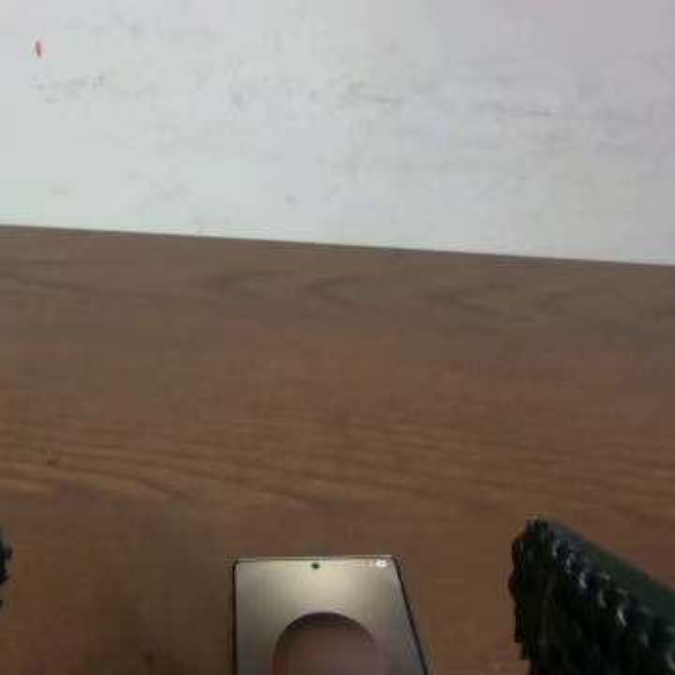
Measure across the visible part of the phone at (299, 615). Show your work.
Real span ≈ 7.6 cm
Edges: (233, 615), (411, 615)
Apparent span = 411 − 233 = 178 px
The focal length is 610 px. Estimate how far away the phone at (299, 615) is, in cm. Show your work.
Depth = focal length × real span ÷ apparent span = 610 × 7.6 ÷ 178 = 26.0 cm
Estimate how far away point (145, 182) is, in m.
0.586
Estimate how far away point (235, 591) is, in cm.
26.3
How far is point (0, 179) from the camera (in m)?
0.587
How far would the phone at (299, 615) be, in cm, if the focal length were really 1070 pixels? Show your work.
Depth = focal length × real span ÷ apparent span = 1070 × 7.6 ÷ 178 = 45.7 cm
